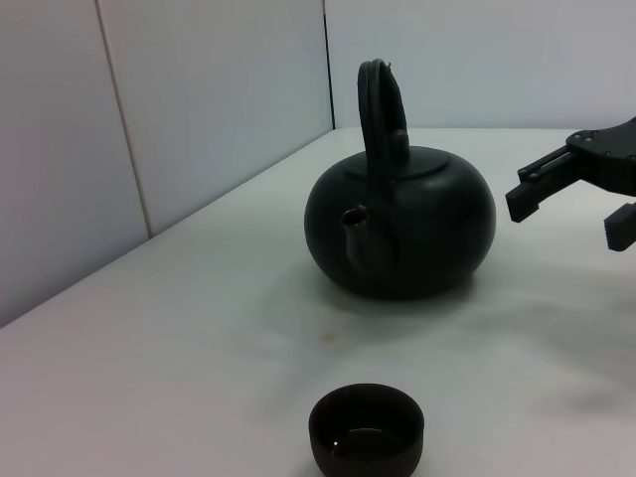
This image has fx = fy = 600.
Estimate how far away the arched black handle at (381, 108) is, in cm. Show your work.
Physical size ≈ 8.0 cm
Endpoints: (376, 60), (391, 189)
Size in pixels = sqrt((391 - 376)^2 + (189 - 60)^2) = 130 px
Depth = focal length * physical size / size in pixels = 600 * 8.0 / 130 = 36.9 cm
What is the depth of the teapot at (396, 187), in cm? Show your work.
Physical size ≈ 11.6 cm
Endpoints: (335, 163), (494, 226)
Size in pixels = sqrt((494 - 335)^2 + (226 - 163)^2) = 171 px
Depth = focal length * physical size / size in pixels = 600 * 11.6 / 171 = 40.7 cm
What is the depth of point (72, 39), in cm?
47.1
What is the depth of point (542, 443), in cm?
28.3
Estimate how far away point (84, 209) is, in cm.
50.3
